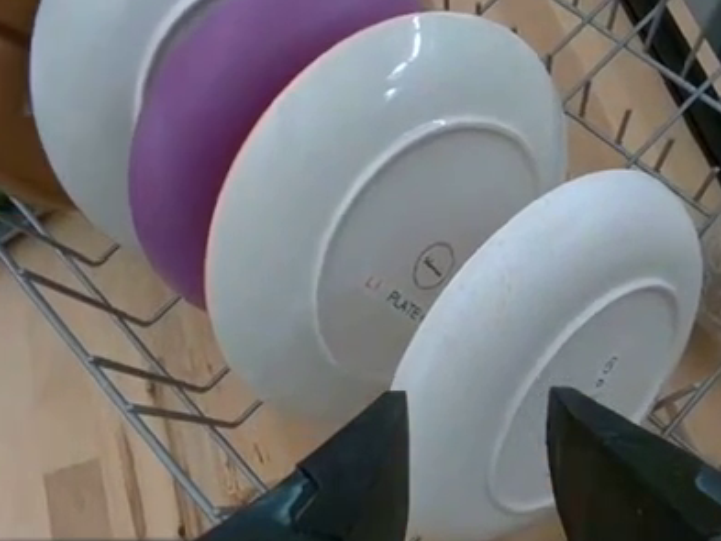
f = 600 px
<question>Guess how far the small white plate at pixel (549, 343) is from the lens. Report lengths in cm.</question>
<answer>21.8 centimeters</answer>
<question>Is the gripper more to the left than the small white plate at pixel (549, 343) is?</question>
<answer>yes</answer>
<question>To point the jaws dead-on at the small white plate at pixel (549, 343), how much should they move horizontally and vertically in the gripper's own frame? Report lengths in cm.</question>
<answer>right by 3.7 centimeters, down by 2.8 centimeters</answer>
